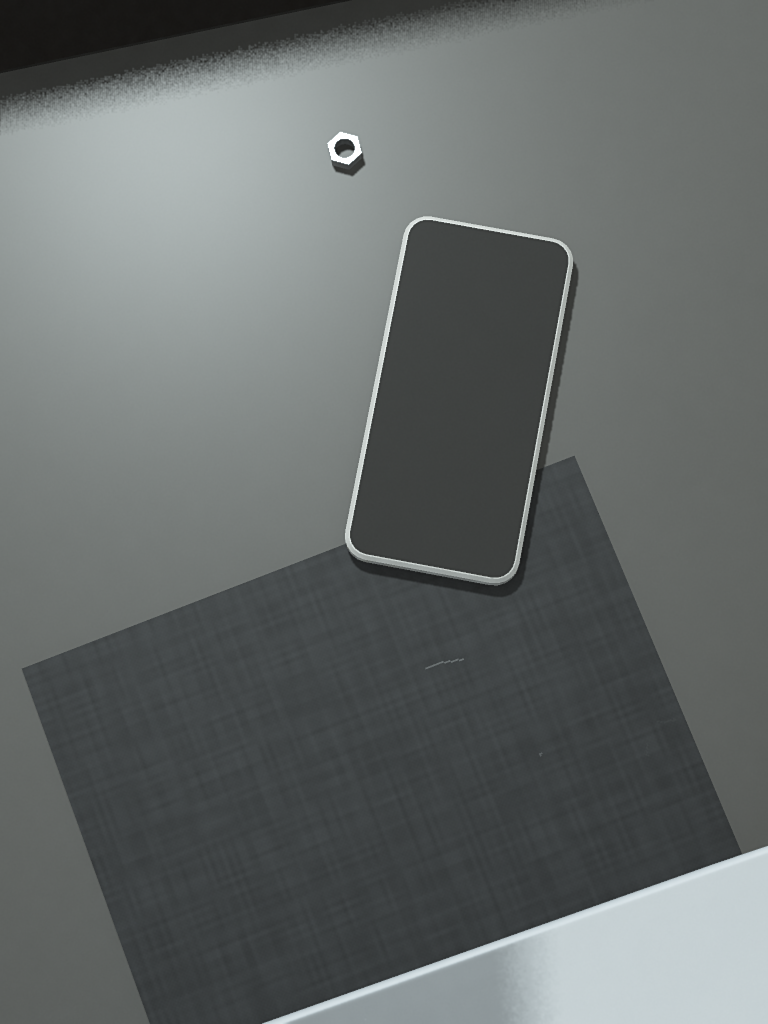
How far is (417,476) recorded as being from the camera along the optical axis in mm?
896

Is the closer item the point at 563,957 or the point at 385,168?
the point at 563,957

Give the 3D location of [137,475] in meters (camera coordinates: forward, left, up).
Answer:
(0.906, 0.101, 0.015)

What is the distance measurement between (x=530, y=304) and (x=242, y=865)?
10.07 inches

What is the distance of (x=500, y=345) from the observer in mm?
907

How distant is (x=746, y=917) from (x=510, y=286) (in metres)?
0.551

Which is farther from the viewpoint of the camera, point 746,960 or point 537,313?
point 537,313

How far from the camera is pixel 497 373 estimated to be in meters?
0.904

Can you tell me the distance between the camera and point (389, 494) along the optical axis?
2.934ft

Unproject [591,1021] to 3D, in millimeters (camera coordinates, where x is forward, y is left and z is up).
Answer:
(383, -36, -88)

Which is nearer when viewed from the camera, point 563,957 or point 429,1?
point 563,957

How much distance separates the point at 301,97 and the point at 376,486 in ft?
0.572

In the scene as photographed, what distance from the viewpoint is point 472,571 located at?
888 mm

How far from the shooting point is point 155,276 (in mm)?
923

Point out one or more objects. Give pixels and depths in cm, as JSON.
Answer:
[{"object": "nut", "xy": [348, 141], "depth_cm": 93.1}]

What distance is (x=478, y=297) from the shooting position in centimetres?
91.1

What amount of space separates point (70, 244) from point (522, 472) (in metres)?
0.213

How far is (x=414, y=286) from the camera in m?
0.912
